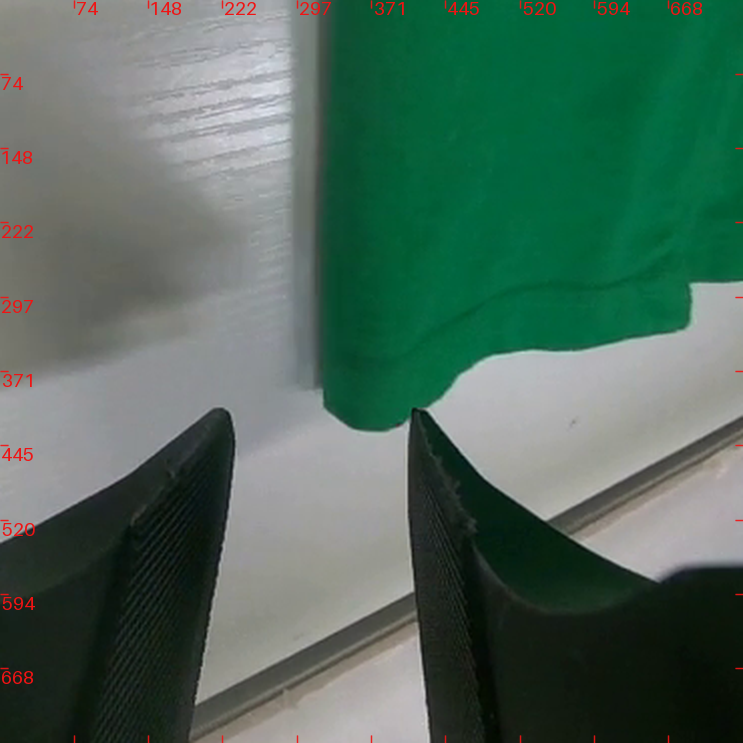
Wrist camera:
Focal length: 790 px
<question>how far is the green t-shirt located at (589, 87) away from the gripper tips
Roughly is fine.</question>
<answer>99 mm</answer>
